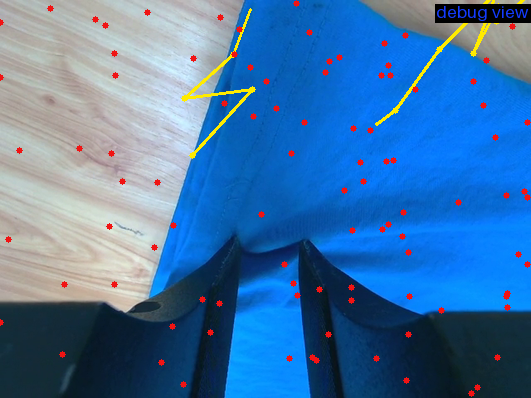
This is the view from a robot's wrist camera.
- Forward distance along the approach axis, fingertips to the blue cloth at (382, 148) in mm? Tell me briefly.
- 18 mm ahead.
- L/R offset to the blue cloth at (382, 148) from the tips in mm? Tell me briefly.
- From here, 45 mm to the right.
